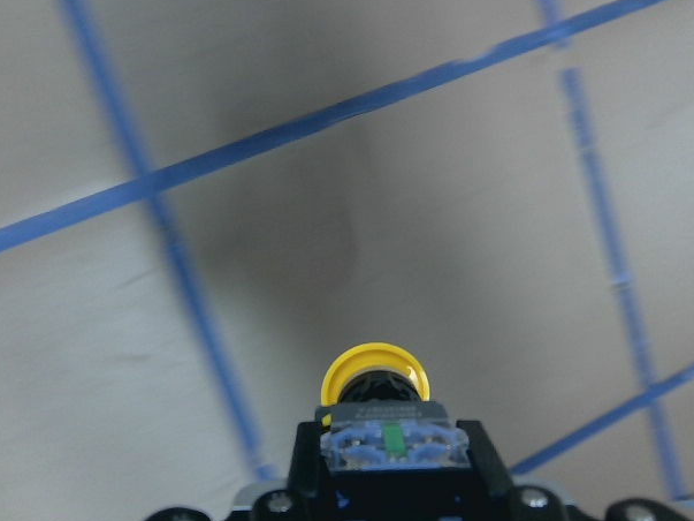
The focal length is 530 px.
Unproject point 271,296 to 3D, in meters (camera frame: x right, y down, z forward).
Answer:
(-0.040, 0.019, 0.283)

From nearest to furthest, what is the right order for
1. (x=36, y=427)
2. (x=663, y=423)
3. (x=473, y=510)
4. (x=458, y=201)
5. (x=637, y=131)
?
(x=473, y=510)
(x=36, y=427)
(x=458, y=201)
(x=637, y=131)
(x=663, y=423)

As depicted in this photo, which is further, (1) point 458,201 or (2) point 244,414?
(1) point 458,201

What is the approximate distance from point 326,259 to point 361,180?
47 millimetres

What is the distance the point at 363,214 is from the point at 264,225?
5.4 centimetres

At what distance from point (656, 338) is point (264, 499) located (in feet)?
1.07

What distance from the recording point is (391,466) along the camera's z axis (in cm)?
12.6

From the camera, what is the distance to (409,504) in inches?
4.93

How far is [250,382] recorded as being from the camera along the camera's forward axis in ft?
0.93

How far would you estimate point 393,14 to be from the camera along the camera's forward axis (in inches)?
11.29

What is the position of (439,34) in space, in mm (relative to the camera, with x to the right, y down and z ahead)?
(51, -125, 294)

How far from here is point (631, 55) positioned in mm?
326

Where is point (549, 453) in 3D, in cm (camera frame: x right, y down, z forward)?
(12.8, 12.2, 33.6)

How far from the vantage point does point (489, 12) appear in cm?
30.0

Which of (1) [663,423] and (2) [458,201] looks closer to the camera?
(2) [458,201]

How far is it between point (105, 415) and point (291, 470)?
0.581 feet

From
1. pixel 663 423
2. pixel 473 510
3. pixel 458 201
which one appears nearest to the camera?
pixel 473 510

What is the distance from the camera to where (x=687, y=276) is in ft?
1.15

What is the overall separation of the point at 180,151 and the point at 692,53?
319 millimetres

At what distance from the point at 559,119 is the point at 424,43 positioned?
95 millimetres

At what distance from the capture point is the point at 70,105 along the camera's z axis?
25.2 cm

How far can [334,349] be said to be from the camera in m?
0.29

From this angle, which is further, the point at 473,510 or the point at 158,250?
the point at 158,250
